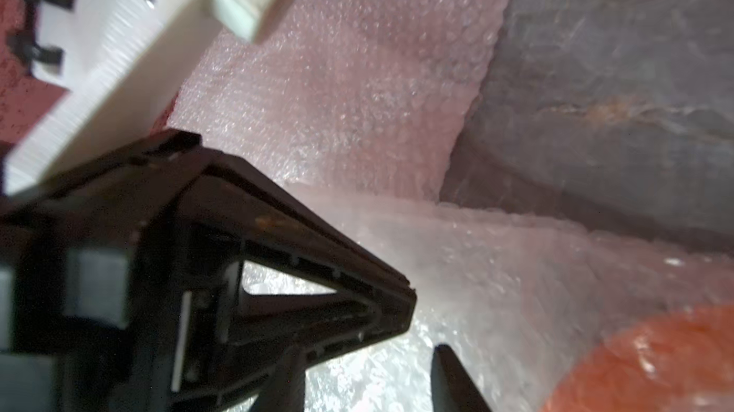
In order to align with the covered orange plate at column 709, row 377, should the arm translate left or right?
right
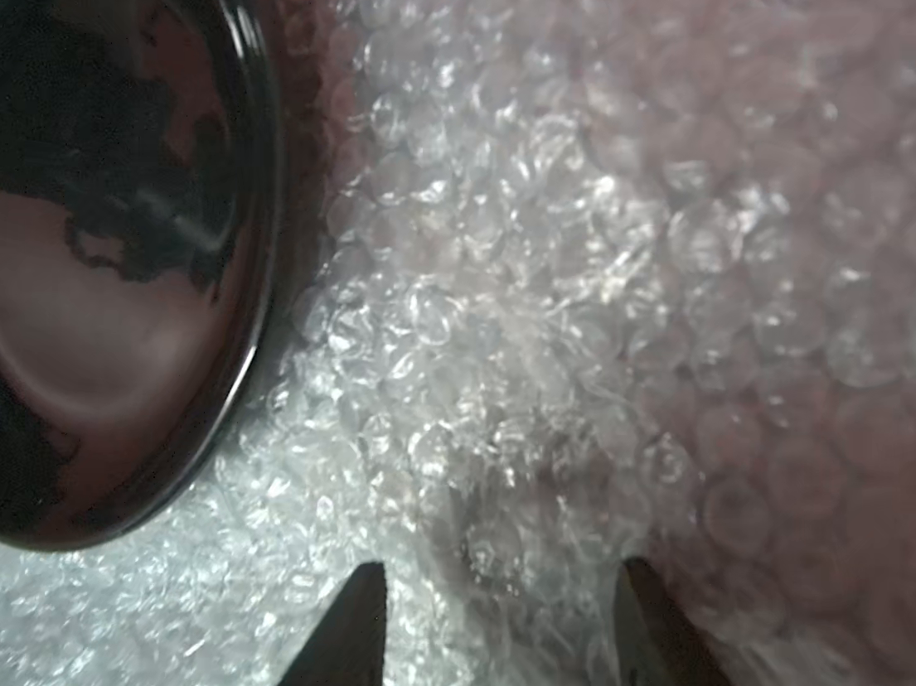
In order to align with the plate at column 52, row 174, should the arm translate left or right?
left
